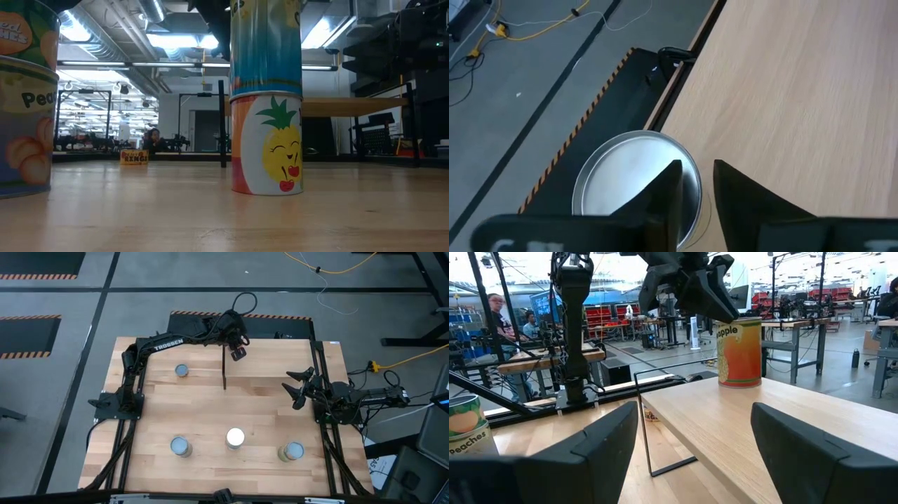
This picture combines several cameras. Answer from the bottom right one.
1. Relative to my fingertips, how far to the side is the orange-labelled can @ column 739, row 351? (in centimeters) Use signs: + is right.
8.7
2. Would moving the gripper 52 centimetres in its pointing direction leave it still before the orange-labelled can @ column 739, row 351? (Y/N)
N
